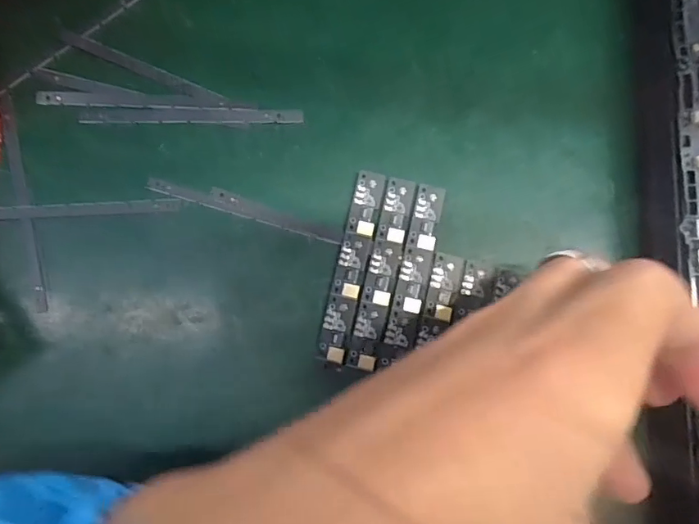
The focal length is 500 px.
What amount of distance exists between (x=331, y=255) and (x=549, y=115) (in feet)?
0.347

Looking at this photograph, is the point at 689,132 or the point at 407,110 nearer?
the point at 689,132

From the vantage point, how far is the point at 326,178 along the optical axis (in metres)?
0.205

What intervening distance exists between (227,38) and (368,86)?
6.5cm

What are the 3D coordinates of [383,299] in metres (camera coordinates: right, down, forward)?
(0.013, 0.015, 0.196)

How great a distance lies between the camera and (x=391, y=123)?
0.685 ft

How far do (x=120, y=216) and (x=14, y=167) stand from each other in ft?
0.172

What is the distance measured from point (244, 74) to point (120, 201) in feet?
0.244

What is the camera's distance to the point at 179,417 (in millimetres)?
195

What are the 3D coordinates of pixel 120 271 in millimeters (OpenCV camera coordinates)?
(-93, 4, 201)

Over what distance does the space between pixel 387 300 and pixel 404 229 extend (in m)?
0.029

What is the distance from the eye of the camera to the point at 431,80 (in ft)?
0.692

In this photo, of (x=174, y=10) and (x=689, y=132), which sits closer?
(x=689, y=132)

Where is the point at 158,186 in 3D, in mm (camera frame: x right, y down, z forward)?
(-79, -31, 205)

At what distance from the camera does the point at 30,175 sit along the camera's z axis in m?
0.204

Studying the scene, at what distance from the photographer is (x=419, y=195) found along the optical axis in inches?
7.90

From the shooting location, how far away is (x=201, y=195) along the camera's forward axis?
8.06 inches

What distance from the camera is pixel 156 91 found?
0.211m

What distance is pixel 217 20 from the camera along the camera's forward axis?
0.714 ft

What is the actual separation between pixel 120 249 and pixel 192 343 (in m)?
0.048
